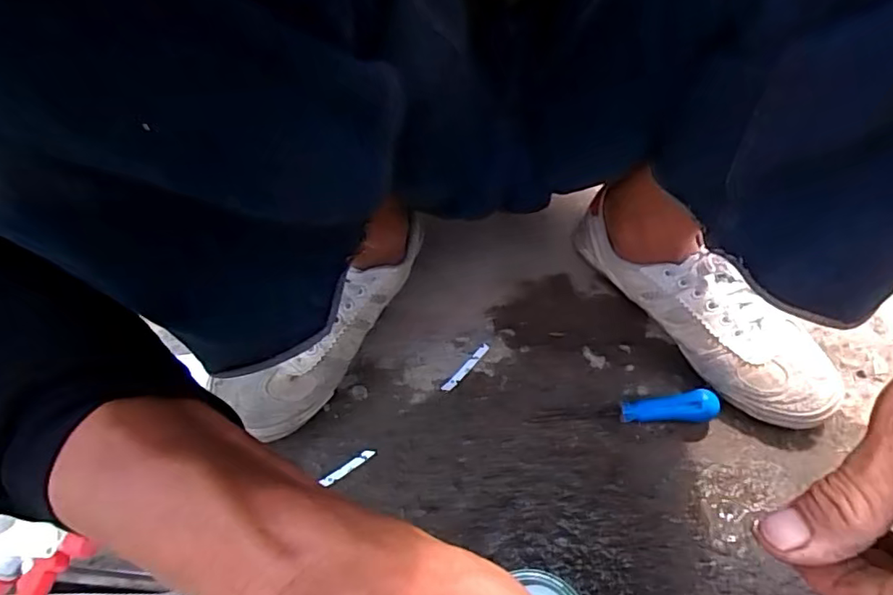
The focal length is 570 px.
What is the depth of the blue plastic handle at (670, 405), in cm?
46.9
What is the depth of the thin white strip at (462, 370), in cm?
50.3
